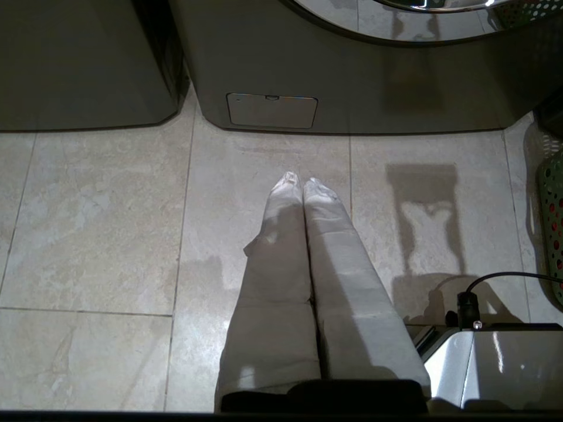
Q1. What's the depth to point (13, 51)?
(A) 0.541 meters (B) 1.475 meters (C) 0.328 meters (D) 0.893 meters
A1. (A)

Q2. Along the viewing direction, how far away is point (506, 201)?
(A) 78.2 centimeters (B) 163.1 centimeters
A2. (A)

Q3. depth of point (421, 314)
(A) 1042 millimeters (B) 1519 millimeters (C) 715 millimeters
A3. (C)

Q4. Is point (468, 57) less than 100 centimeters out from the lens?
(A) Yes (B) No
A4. (A)

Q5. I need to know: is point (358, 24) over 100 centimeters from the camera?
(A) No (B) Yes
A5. (A)

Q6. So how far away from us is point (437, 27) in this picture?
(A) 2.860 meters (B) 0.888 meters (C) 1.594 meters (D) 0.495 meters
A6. (D)

